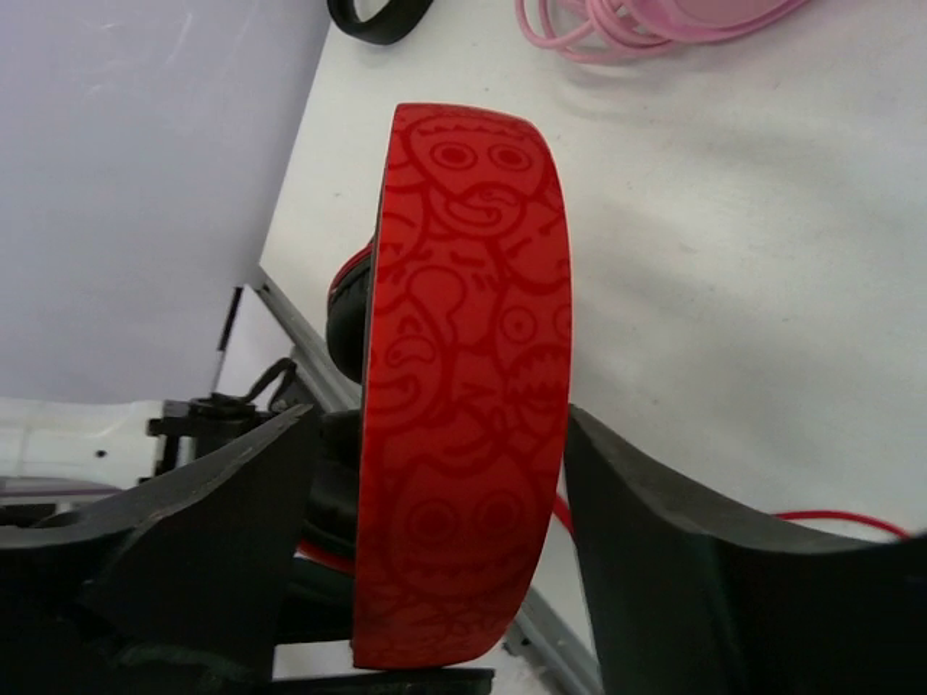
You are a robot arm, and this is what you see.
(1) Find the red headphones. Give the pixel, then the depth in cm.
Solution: (464, 362), 10.2 centimeters
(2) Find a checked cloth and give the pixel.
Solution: There isn't a checked cloth in this view.
